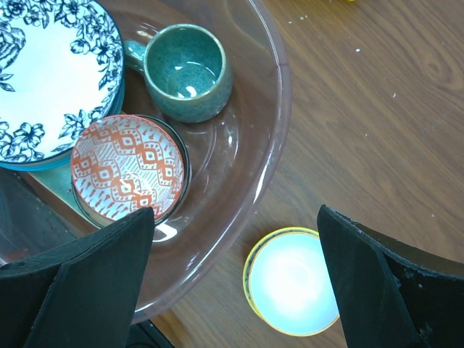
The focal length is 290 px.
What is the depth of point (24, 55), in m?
0.335
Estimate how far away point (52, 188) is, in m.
0.363
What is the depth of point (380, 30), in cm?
42.2
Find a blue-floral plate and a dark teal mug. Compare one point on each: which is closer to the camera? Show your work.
Blue-floral plate: pixel (61, 57), depth ≈ 33.4 cm
Dark teal mug: pixel (184, 64), depth ≈ 39.2 cm
Compare the depths: 33.4 < 39.2
Closer: blue-floral plate
